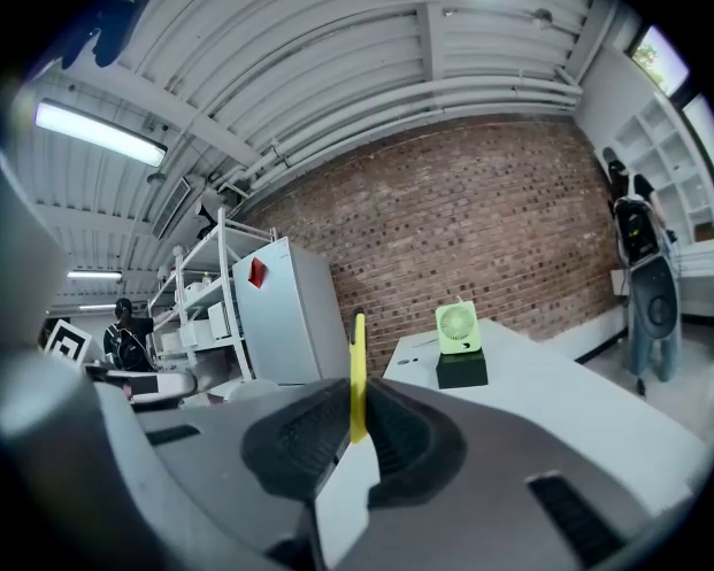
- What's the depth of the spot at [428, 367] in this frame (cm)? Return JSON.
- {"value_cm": 61.3}
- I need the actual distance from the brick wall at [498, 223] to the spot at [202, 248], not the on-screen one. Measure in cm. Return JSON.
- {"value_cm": 246.1}
